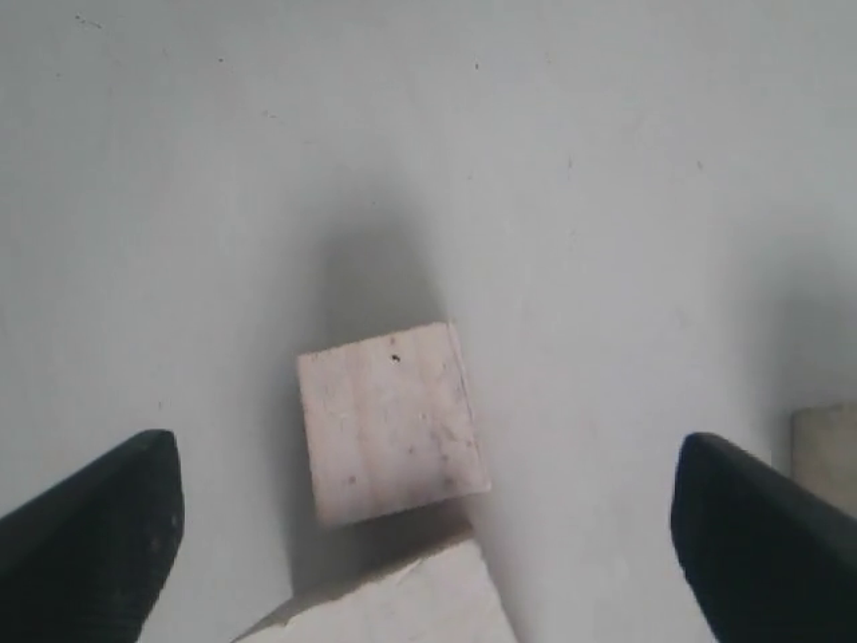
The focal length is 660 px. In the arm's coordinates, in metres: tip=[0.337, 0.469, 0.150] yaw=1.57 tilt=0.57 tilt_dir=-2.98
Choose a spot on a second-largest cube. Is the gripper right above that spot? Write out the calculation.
Second-largest cube: at (390, 419)
Going straight down, the gripper lands at: (451, 454)
Error right in the image ~ -0.022 m
Error up in the image ~ 0.011 m
Image right, in the arm's axes = (cos(yaw), sin(yaw)) = (cos(1.57), sin(1.57)) = (0.001, 1.000)
Image up, in the arm's axes = (-sin(yaw), cos(yaw)) = (-1.000, 0.001)
Move = error right * image right + error up * image up = -0.022 * (0.001, 1.000) + 0.011 * (-1.000, 0.001) = (-0.011, -0.022) m
Target = tip + move = (0.337, 0.469) + (-0.011, -0.022) = (0.326, 0.447) m
Length of the move = sqrt((-0.011)**2 + (-0.022)**2) = 0.025 m
Lined up (within 0.02 m)? 0.025 >= 0.02, so no
